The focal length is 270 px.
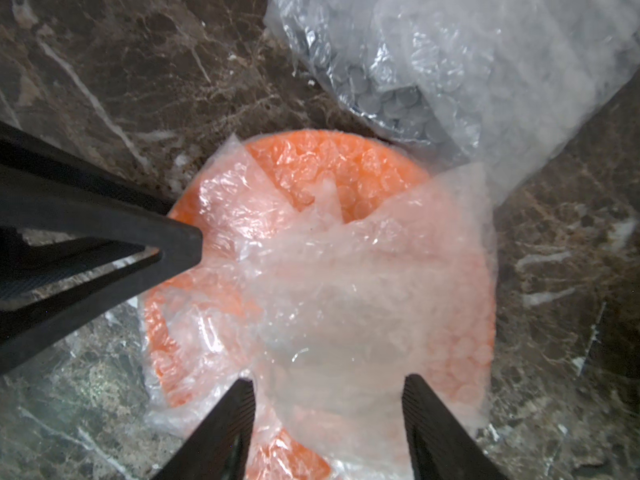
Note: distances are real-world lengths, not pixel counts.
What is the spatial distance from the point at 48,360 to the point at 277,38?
0.202 metres

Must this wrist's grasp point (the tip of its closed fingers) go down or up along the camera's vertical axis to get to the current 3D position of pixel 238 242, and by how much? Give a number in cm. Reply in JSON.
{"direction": "up", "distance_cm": 4.9}

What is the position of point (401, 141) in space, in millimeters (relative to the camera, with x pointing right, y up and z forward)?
(32, 36, 105)

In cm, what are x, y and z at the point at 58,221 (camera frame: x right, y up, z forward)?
(-7.4, 0.5, 7.8)

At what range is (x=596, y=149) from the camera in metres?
0.115

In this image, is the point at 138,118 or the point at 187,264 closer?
the point at 187,264

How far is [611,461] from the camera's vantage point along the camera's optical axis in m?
0.125

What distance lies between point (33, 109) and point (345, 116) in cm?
16.1

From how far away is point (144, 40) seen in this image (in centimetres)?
13.3

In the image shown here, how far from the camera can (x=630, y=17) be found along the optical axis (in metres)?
0.091

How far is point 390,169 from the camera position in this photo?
102mm

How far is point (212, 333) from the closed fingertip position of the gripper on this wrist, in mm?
52

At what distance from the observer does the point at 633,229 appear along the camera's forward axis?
0.116 meters

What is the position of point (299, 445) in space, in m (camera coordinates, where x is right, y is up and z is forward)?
(-0.009, -0.082, 0.116)

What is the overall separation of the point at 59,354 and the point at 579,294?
269mm

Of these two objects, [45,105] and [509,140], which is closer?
[509,140]

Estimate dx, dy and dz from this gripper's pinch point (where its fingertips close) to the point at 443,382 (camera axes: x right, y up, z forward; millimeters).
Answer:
(44, -1, 7)

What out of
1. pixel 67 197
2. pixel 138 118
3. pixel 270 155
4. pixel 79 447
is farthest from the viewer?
pixel 79 447

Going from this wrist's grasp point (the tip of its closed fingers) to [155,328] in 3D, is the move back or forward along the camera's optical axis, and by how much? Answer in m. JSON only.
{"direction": "forward", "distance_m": 0.023}

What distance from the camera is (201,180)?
115 mm

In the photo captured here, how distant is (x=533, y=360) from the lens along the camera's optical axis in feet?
0.410

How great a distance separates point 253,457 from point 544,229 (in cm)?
16.2

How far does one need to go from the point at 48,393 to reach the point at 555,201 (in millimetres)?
280

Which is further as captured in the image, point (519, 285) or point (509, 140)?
point (519, 285)

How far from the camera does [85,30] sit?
0.136 metres

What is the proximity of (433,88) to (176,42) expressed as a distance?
0.402ft

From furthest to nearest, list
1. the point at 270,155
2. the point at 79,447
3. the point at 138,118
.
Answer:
the point at 79,447
the point at 138,118
the point at 270,155
